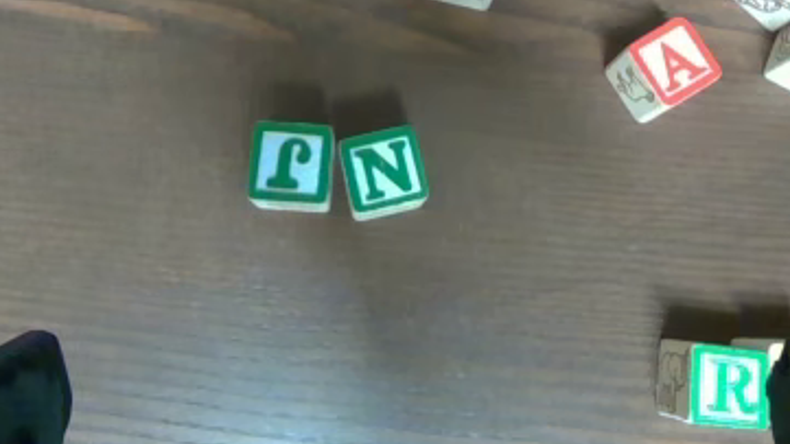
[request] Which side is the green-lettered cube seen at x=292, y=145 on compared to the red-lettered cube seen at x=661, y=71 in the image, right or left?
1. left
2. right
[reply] 1
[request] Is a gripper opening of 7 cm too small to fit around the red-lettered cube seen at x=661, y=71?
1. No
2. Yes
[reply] 1
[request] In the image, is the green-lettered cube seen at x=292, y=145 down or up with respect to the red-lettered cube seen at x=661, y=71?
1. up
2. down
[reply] 2
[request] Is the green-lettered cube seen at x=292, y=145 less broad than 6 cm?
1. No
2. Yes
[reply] 2
